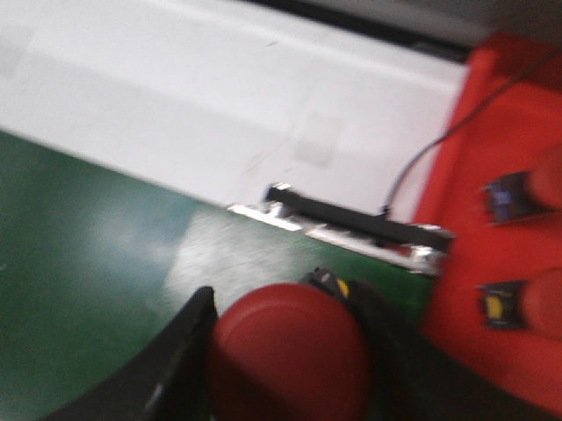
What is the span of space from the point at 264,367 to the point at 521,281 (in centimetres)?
21.7

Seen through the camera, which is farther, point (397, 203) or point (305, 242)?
point (397, 203)

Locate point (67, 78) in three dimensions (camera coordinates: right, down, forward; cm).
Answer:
(-17.1, -9.9, 35.3)

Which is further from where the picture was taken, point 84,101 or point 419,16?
point 84,101

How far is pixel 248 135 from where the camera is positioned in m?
0.331

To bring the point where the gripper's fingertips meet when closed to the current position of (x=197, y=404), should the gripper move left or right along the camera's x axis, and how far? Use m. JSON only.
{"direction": "left", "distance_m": 0.019}

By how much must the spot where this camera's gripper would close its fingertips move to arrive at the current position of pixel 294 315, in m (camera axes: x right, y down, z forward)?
(0.000, -0.008, -0.025)

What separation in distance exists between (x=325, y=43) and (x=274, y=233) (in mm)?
179

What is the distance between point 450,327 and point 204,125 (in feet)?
0.748

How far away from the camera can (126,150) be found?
0.334m

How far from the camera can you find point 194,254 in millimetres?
246

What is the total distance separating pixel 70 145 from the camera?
13.31 inches

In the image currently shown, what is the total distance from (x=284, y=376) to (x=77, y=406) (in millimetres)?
38

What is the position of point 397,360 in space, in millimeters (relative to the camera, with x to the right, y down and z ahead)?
(21, 28, 77)

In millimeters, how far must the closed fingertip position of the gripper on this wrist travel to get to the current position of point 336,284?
30

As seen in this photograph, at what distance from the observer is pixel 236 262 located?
0.243 m

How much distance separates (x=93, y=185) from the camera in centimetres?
25.9

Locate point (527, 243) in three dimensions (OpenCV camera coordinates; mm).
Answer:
(170, 29, 297)

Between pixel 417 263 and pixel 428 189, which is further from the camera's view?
pixel 428 189

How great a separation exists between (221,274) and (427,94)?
20.7 centimetres

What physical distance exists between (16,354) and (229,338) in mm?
211

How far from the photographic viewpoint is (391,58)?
33.7 centimetres

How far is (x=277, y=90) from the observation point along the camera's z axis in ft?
1.112

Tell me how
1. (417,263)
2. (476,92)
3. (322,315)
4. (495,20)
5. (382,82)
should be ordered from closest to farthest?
(322,315), (417,263), (495,20), (476,92), (382,82)

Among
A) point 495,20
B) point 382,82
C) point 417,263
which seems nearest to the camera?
point 417,263

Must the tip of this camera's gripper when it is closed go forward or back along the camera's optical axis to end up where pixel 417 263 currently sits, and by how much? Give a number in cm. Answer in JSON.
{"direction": "forward", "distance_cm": 11.9}

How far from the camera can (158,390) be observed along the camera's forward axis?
6.9 centimetres
